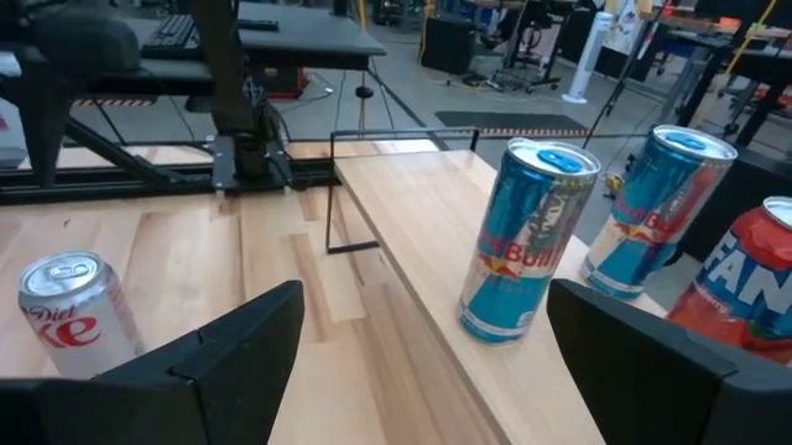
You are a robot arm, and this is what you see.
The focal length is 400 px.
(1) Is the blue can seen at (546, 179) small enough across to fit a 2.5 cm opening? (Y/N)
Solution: N
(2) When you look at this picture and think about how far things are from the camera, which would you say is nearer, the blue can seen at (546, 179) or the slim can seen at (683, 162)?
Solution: The blue can
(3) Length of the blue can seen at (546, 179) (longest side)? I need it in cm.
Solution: 14.1 cm
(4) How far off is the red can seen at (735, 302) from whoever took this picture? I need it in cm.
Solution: 23.9 cm
